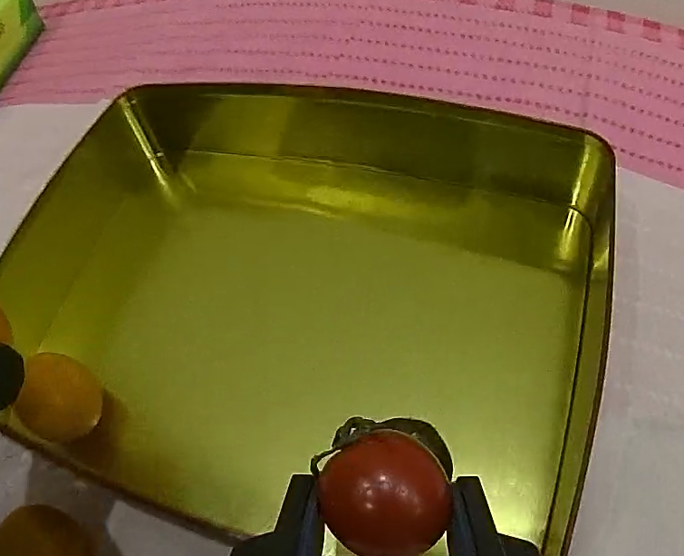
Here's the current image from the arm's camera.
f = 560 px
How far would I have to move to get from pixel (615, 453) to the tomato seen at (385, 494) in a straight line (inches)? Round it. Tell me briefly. Looks like 5 inches.
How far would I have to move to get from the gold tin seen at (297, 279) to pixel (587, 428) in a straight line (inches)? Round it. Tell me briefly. Looks like 5 inches.
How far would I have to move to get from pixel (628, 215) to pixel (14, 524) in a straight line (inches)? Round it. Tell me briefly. Looks like 11 inches.
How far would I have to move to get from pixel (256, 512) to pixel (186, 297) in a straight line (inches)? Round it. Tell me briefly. Looks like 4 inches.
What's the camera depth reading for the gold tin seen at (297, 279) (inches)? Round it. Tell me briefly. The camera is 9 inches from the gold tin seen at (297, 279).
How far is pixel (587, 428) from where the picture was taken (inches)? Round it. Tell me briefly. Maybe 5 inches.
